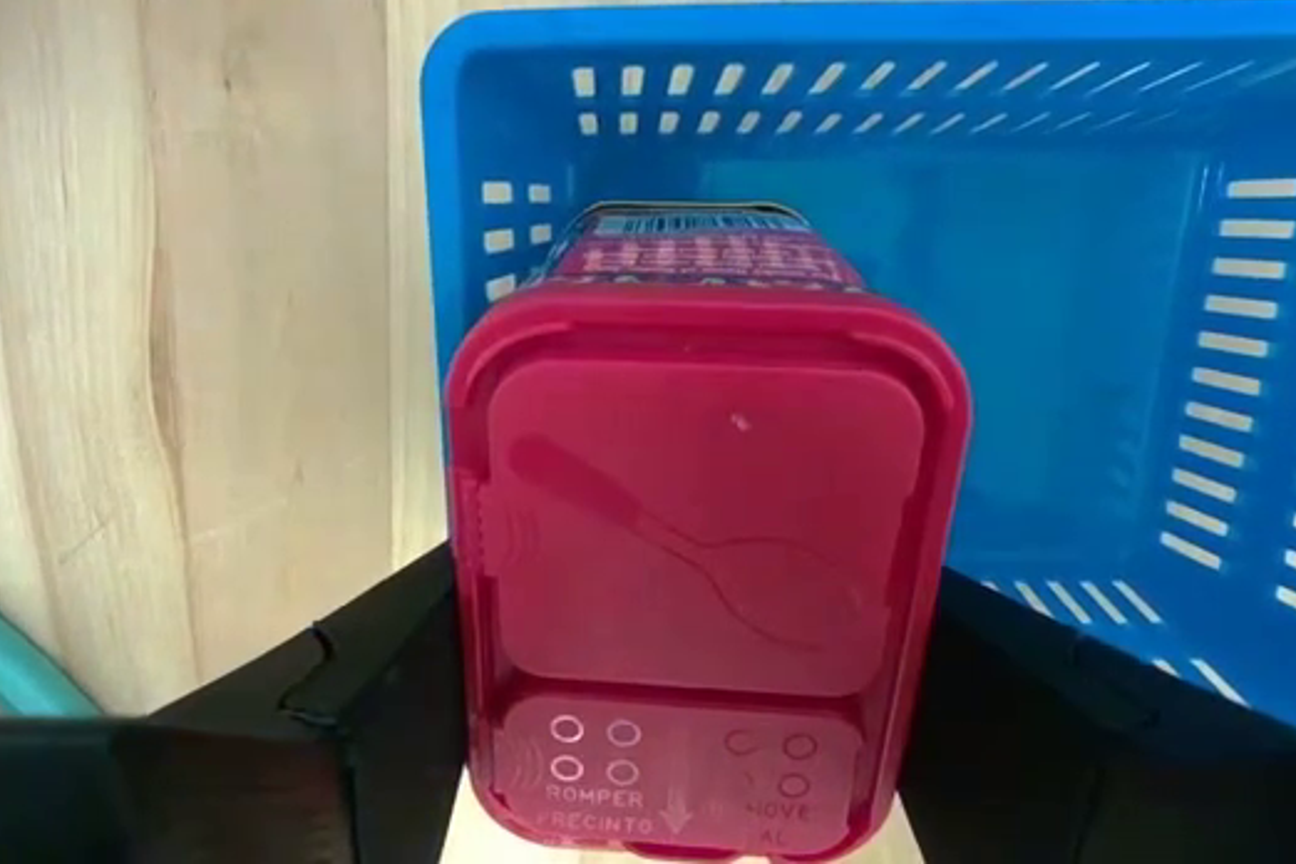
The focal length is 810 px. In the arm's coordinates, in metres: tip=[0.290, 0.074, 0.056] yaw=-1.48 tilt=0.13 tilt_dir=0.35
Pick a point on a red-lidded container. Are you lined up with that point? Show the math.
Red-lidded container: at (708, 405)
Going straight down, the gripper lands at: (665, 565)
Offset right in the picture ≈ 0.002 m
Offset up in the picture ≈ 0.029 m
Picture right, in the arm's axes = (cos(yaw), sin(yaw)) = (cos(-1.48), sin(-1.48)) = (0.091, -0.996)
Picture up, in the arm's axes = (-sin(yaw), cos(yaw)) = (0.996, 0.091)
Move = offset right × picture right + offset up × picture up = 0.002 × (0.091, -0.996) + 0.029 × (0.996, 0.091) = (0.029, 0.001) m
Goal = tip + move = (0.290, 0.074) + (0.029, 0.001) = (0.319, 0.075) m
Length of the move = √(0.029² + 0.001²) = 0.029 m
Lined up (within 0.02 m)? 0.029 ≥ 0.02, so no
